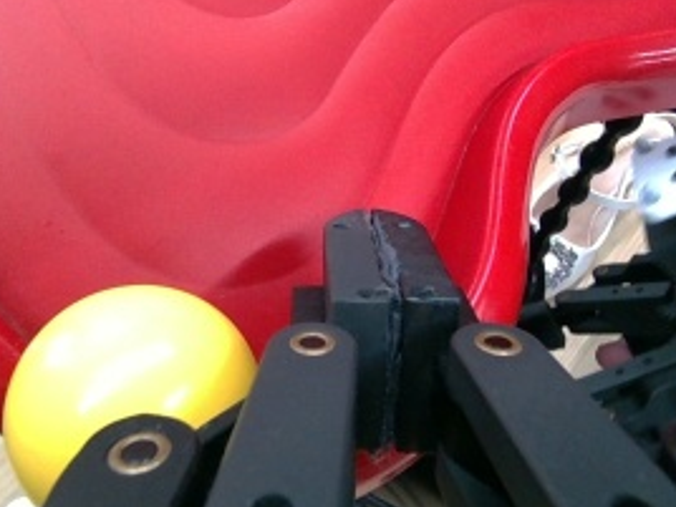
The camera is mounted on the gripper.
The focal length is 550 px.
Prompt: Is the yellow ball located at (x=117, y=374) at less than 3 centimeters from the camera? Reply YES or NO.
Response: NO

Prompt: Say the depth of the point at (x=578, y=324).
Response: 25.5 centimeters

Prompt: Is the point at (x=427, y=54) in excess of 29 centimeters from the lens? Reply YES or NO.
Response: NO

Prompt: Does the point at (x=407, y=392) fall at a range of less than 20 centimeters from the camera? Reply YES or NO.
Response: YES

